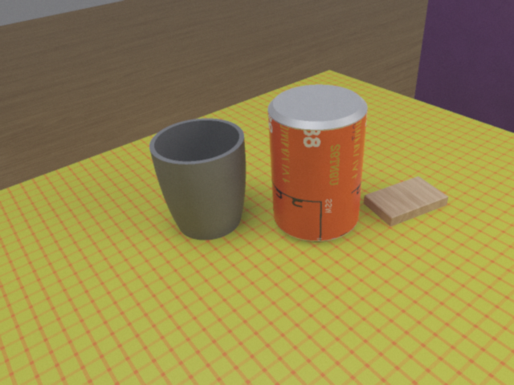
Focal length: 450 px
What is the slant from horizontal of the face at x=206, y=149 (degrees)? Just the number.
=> 87
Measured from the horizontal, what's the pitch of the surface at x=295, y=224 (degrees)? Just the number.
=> 90
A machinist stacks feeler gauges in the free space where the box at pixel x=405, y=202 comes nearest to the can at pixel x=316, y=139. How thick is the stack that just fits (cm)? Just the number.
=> 1.1
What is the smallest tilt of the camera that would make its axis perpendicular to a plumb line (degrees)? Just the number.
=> 35
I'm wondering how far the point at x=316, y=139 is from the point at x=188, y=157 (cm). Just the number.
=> 13.7
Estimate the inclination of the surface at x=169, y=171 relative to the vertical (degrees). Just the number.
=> 1
